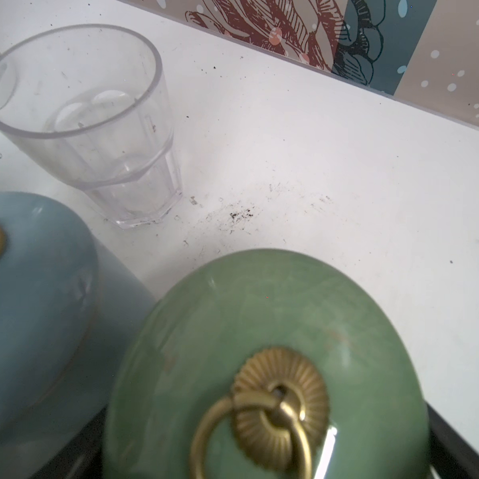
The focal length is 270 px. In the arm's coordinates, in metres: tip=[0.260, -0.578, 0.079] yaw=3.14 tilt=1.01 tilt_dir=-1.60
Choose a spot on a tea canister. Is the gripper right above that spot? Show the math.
Tea canister: at (307, 375)
Spot straight below the gripper: (266, 386)
Error right in the picture: about 0.008 m
Error up in the picture: about -0.001 m
Picture right, in the arm's axes = (cos(yaw), sin(yaw)) = (cos(3.14), sin(3.14)) = (-1.000, 0.002)
Picture up, in the arm's axes = (-sin(yaw), cos(yaw)) = (-0.002, -1.000)
Move = error right * picture right + error up * picture up = 0.008 * (-1.000, 0.002) + (-0.001) * (-0.002, -1.000) = (-0.008, 0.001) m
New position = tip + move = (0.260, -0.578) + (-0.008, 0.001) = (0.252, -0.577) m
Distance to move = sqrt((-0.008)^2 + 0.001^2) = 0.008 m
Lined up (within 0.02 m)? 0.008 < 0.02, so yes
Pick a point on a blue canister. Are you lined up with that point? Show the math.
Blue canister: at (20, 310)
Spot straight below the gripper: (266, 386)
Error right in the picture: about -0.073 m
Error up in the picture: about 0.017 m
Picture right, in the arm's axes = (cos(yaw), sin(yaw)) = (cos(3.14), sin(3.14)) = (-1.000, 0.002)
Picture up, in the arm's axes = (-sin(yaw), cos(yaw)) = (-0.002, -1.000)
Move = error right * picture right + error up * picture up = -0.073 * (-1.000, 0.002) + 0.017 * (-0.002, -1.000) = (0.073, -0.017) m
New position = tip + move = (0.260, -0.578) + (0.073, -0.017) = (0.333, -0.595) m
Distance to move = sqrt(0.073^2 + (-0.017)^2) = 0.075 m
Lined up (within 0.02 m)? 0.075 >= 0.02, so no
